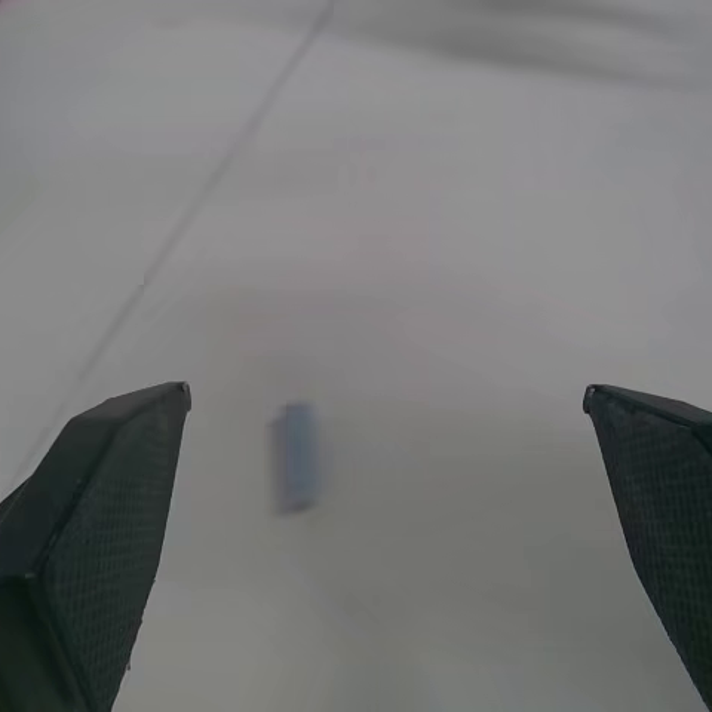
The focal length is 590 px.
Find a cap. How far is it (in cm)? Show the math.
Pixel: (295, 457)
Edges: (271, 459), (317, 456)
Size in pixels = sqrt((317 - 271)^2 + (459 - 456)^2) = 46 px
Physical size ≈ 1.4 cm
Depth = focal length * physical size / size in pixels = 590 * 1.4 / 46 = 18.0 cm
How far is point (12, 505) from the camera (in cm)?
6.2
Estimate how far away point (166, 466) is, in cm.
9.1
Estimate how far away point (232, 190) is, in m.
0.242
